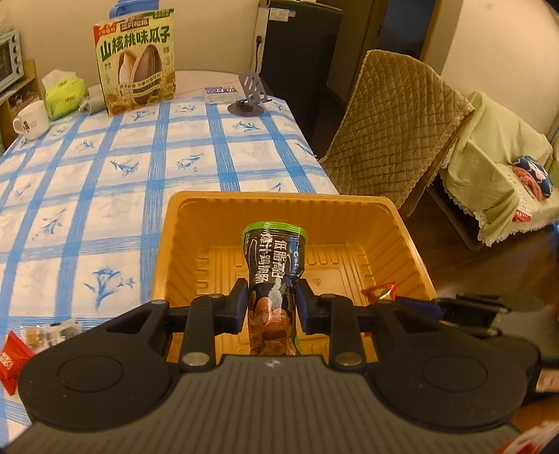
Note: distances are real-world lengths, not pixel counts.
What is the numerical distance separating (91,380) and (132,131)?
0.558 meters

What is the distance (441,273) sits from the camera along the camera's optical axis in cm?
127.8

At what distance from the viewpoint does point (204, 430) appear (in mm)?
37

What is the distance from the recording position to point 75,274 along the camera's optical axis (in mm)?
253

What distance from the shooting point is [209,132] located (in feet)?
1.635

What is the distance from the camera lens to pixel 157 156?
427mm

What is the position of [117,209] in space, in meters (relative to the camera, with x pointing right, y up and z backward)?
(-0.226, 0.017, -0.334)

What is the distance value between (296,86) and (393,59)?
17.50 inches

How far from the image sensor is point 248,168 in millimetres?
434

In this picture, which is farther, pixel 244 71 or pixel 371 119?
pixel 244 71

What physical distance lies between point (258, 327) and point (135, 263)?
21.5 centimetres

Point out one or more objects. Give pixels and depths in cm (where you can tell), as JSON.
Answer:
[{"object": "small red foil sachet", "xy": [379, 291]}, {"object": "orange ribbed plastic tray", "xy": [174, 244], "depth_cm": 23.9}]

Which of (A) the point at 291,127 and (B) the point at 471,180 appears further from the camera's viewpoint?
(B) the point at 471,180

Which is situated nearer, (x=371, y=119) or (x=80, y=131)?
(x=80, y=131)

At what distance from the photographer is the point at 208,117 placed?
1.787 feet

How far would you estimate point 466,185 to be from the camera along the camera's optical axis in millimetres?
1409

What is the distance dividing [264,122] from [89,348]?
56.4 cm

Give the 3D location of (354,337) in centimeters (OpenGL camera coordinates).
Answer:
(2.4, -3.5, -7.0)
